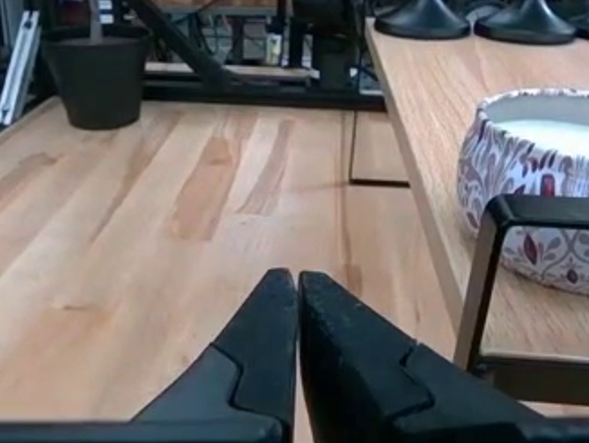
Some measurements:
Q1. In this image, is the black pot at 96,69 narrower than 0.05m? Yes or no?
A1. no

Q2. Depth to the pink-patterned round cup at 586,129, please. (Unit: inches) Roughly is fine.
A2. It's 6in away.

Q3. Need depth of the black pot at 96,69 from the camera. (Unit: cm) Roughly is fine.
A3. The black pot at 96,69 sits about 61cm away.

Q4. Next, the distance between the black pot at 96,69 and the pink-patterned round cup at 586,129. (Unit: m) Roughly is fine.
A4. About 0.53m.

